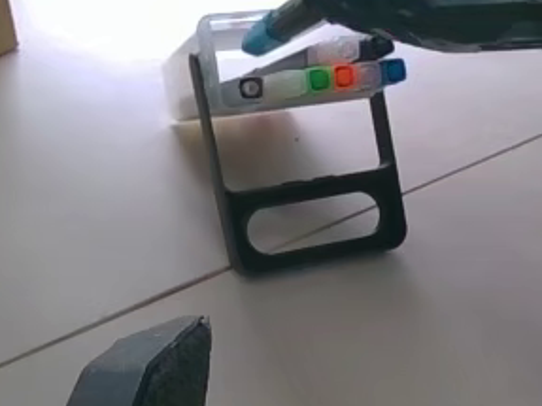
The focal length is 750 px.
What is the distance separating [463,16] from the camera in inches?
8.76

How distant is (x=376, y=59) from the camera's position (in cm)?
29.8

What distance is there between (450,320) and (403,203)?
59mm

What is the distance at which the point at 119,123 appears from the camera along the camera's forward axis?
0.410m

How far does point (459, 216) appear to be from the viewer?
1.132 feet

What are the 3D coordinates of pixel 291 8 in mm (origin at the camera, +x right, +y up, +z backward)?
(7, 63, -252)

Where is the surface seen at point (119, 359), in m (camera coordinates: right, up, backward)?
(-0.016, -0.017, -0.081)

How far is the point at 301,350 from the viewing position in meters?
0.274

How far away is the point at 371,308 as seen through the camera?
29.4cm

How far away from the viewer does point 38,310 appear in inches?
11.34

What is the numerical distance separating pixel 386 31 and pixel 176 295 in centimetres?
13.4

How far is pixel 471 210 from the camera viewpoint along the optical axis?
0.349m

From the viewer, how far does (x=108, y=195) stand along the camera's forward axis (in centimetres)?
35.5

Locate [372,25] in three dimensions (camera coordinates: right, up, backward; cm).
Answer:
(3.1, 5.3, -23.0)

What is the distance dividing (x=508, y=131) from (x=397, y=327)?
0.173 m

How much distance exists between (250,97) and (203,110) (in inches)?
1.00
